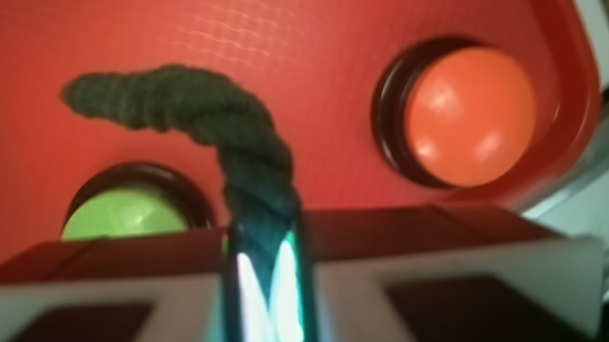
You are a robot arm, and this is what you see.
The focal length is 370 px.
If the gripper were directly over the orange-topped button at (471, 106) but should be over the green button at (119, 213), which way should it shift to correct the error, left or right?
Left
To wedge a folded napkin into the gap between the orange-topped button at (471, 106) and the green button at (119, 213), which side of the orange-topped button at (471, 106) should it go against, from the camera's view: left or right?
Left
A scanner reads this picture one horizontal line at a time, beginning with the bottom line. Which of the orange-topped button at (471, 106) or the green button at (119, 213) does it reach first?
The green button
